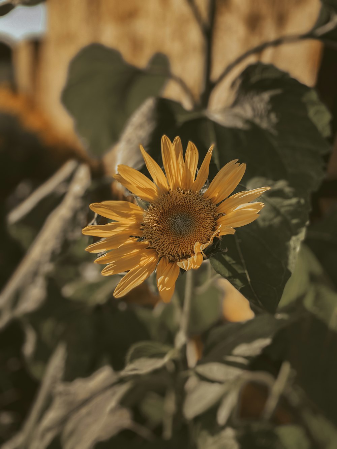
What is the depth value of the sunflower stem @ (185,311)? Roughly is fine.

Close to 48 cm.

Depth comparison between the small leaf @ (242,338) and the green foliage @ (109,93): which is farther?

the green foliage

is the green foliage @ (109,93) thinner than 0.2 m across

Yes

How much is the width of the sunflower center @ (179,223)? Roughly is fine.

Somewhere near 5 cm.

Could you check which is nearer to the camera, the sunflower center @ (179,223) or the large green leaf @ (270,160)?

Looks like the sunflower center.

